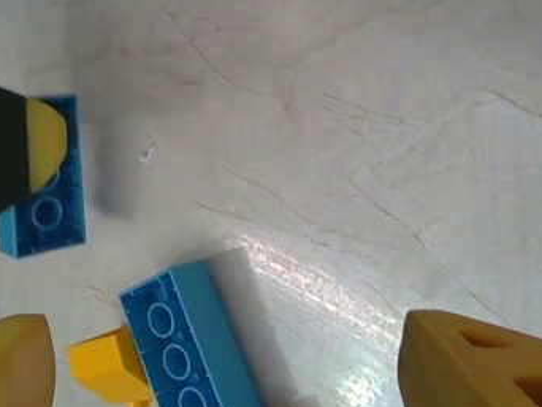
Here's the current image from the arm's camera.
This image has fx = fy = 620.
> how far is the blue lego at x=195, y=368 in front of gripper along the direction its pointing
Estimated 94 millimetres.
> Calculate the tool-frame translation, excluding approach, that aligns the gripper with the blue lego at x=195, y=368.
You'd move 9 millimetres left and 111 millimetres down.
